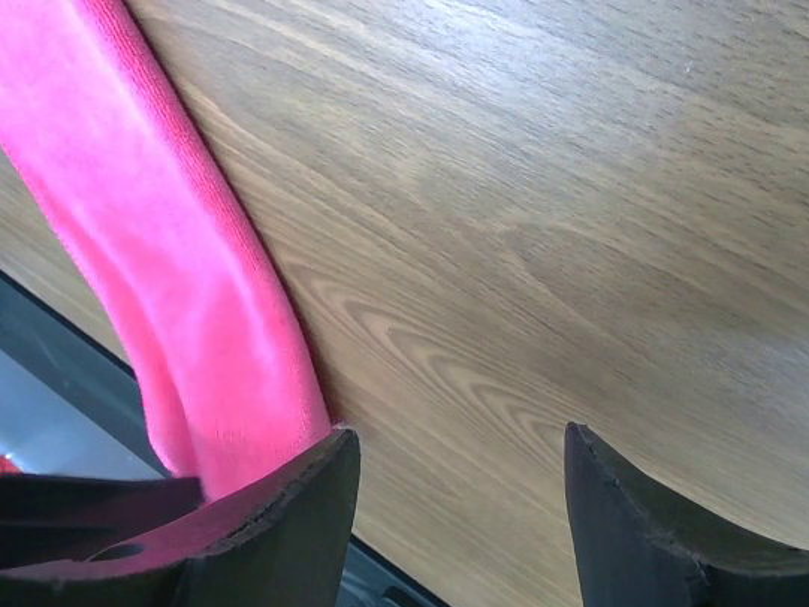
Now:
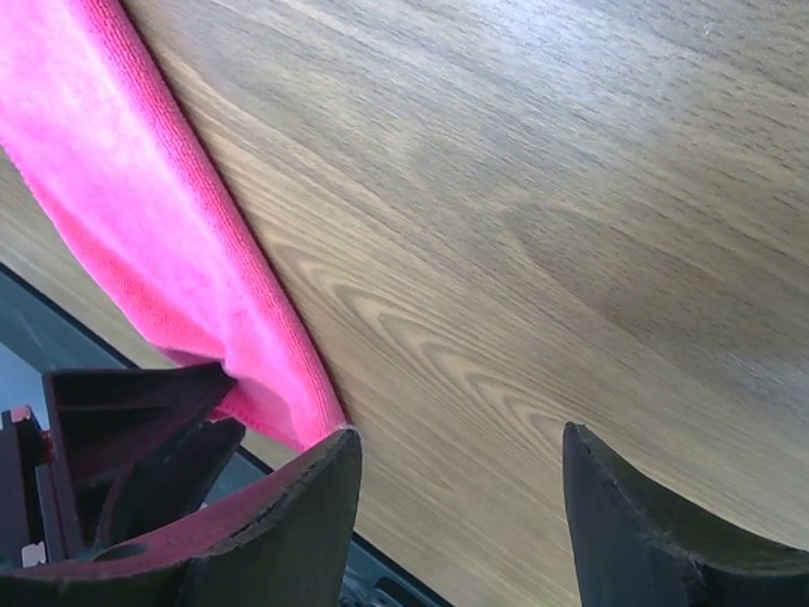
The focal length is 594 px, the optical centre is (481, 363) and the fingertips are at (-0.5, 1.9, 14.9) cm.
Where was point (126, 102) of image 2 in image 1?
[151, 132]
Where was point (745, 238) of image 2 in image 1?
[729, 254]
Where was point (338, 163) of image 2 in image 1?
[350, 188]
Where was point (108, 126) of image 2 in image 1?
[133, 155]
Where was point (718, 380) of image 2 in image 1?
[709, 386]
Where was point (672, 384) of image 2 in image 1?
[666, 392]
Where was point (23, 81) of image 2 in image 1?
[54, 113]
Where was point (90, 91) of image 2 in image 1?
[116, 123]
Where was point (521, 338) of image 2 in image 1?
[523, 350]
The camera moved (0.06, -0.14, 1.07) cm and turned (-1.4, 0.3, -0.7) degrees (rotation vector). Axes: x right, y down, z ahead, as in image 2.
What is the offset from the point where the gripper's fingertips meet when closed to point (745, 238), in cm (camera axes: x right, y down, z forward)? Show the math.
In image 1: (729, 254)
Lens distortion: small
Corrected for the turn = (729, 254) rotated by (1.4, -0.3, 0.7) degrees = (728, 242)
Shift in x = 728 - 745 = -17 px
Pixels from centre = 728 - 481 = 247 px
Depth = (focal length * move right - pixels from centre * move ahead) / shift = (594 * 0.06 - 247 * 1.07) / (-17) = (35.64 - 264.29) / (-17) = -228.65 / (-17) = 13.5 cm
Right of the camera = (x - centre x) * depth / focal length = (745 - 481) * 13.5 / 594 = 6.0 cm
Down from the camera = (y - centre y) * depth / focal length = (238 - 363) * 13.5 / 594 = -2.8 cm
Offset = (right, down, depth) - fingertips = (6.0, -2.8, 13.5) - (-0.5, 1.9, 14.9) = (6.5, -4.7, -1.4) cm
Is that point where the fingertips would close? no
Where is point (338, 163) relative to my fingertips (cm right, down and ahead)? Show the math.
In image 1: (350, 188)
Lens distortion: small
Corrected for the turn = (350, 188) rotated by (1.4, -0.3, 0.7) degrees = (348, 170)
Shift in x = 348 - 338 = 10 px
Pixels from centre = 348 - 481 = -133 px
Depth = (focal length * move right - pixels from centre * move ahead) / shift = (594 * 0.06 - (-133) * 1.07) / 10 = (35.64 - (-142.31)) / 10 = 177.95 / 10 = 17.8 cm
Right of the camera = (x - centre x) * depth / focal length = (338 - 481) * 17.8 / 594 = -4.3 cm
Down from the camera = (y - centre y) * depth / focal length = (163 - 363) * 17.8 / 594 = -6.0 cm
Offset = (right, down, depth) - fingertips = (-4.3, -6.0, 17.8) - (-0.5, 1.9, 14.9) = (-3.8, -7.9, 2.9) cm
Is that point where the fingertips would close? no
